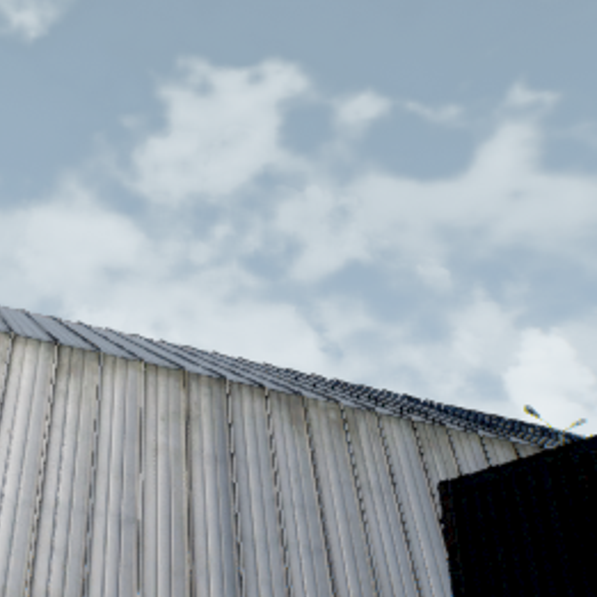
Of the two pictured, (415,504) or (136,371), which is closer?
(136,371)

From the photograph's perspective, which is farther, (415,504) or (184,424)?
(415,504)

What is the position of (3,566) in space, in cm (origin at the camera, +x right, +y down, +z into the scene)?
(-727, 661, 1802)

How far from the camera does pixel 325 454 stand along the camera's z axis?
997 inches

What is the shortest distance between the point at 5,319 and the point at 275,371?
1373cm

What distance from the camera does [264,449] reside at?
79.2 ft

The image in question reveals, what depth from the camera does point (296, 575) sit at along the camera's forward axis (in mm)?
22175

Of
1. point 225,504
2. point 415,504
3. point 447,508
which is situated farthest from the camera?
point 415,504

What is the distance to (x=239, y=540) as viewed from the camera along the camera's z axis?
2171cm

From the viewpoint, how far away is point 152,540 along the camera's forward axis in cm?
2045

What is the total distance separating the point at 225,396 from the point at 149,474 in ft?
13.2

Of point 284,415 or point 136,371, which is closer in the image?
point 136,371

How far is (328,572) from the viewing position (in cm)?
2277

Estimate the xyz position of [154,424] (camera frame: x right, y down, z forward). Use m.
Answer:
(-4.43, 3.84, 22.58)

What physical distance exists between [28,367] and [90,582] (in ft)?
20.4

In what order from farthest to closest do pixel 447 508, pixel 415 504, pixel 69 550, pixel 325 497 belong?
pixel 415 504
pixel 325 497
pixel 69 550
pixel 447 508

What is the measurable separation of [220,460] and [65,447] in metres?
4.85

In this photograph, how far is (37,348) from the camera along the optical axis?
72.0ft

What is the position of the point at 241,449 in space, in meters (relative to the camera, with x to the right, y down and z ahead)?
(-1.89, 4.66, 23.69)

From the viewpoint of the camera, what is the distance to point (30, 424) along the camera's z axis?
20.5 meters

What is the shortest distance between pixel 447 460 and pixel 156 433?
10.8 metres

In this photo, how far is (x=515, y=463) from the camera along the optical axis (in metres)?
12.7

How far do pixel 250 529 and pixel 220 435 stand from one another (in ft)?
9.37
